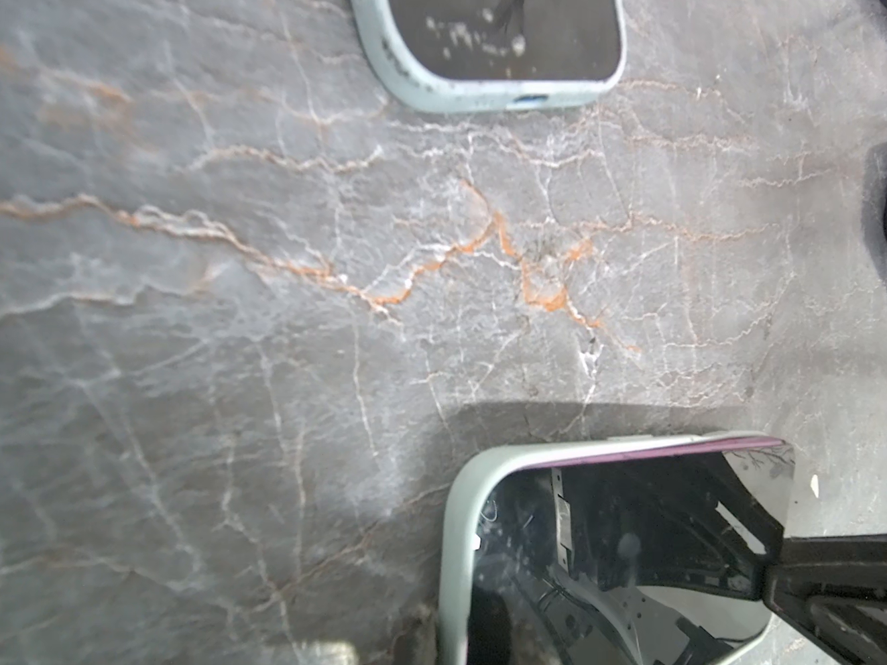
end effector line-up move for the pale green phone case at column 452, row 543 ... 0.2 cm left; 1.7 cm up
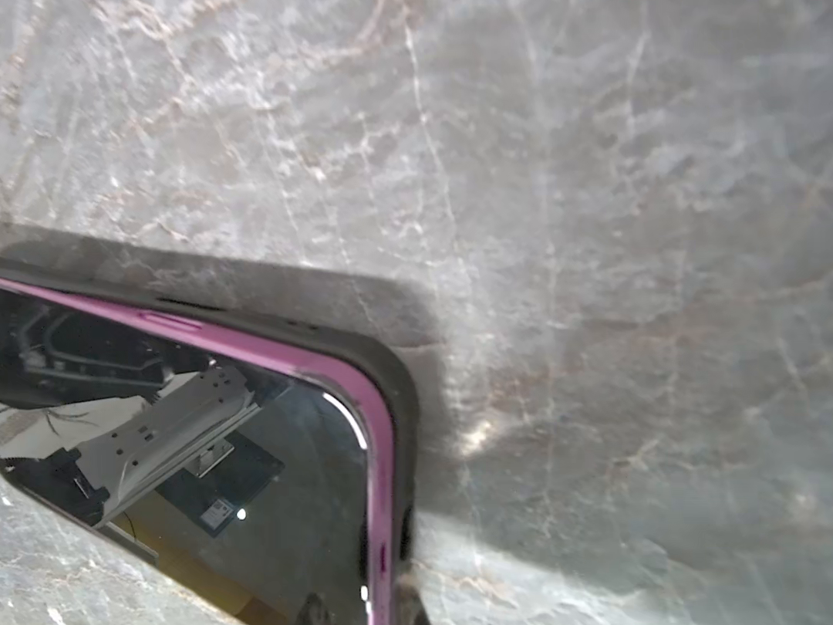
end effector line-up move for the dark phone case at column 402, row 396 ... 1.0 cm right; 3.2 cm up
